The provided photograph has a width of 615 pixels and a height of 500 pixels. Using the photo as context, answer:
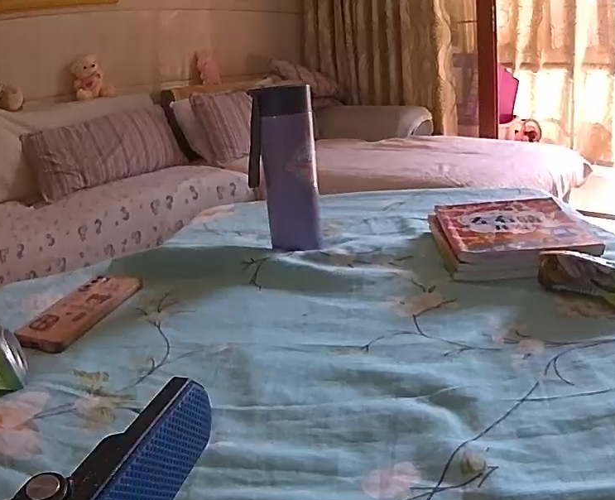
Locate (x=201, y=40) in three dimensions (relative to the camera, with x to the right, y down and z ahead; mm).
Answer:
(-632, -1143, 2658)

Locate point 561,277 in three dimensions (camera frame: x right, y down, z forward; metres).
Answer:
(0.226, 0.026, 0.417)

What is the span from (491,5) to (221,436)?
267.1 centimetres

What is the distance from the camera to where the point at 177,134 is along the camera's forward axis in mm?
2411

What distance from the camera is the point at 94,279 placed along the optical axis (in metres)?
0.571

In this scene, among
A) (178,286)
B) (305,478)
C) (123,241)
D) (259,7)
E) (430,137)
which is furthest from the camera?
(259,7)

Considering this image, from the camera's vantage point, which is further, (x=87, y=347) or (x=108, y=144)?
(x=108, y=144)

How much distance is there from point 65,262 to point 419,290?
129.0 centimetres

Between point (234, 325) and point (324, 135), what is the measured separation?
2.341 metres

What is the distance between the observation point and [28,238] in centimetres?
139.0

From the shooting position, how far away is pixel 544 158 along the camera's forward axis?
180.1cm

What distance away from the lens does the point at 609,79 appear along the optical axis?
3.073 meters

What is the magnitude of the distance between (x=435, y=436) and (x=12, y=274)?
4.631ft

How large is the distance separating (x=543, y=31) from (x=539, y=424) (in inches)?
153.43

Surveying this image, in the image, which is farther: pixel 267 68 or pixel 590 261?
pixel 267 68

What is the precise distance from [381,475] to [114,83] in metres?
2.526

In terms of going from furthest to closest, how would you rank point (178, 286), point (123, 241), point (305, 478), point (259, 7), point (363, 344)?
point (259, 7) > point (123, 241) > point (178, 286) > point (363, 344) > point (305, 478)

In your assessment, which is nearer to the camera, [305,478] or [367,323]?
[305,478]

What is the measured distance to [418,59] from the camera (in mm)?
2553

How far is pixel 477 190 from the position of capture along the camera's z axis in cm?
79.8

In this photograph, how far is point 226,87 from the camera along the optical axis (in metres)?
2.661

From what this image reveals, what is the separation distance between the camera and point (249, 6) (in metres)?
2.807

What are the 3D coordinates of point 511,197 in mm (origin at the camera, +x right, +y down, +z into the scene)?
(317, -82, 751)
